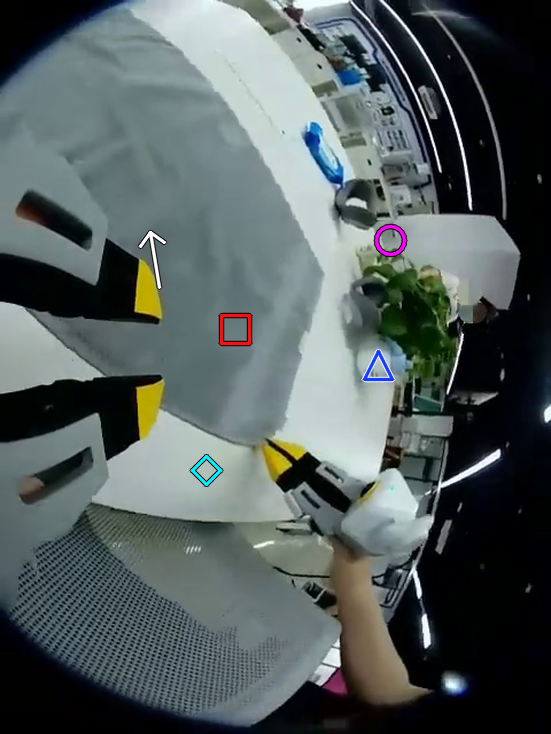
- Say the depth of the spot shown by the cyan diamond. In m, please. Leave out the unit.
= 0.220
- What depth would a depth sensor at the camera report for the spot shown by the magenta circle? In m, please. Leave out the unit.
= 2.638
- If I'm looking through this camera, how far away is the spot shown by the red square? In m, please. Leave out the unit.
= 0.251
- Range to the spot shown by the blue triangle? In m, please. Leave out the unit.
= 0.596
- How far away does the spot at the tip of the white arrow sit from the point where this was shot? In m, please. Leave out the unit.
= 0.158
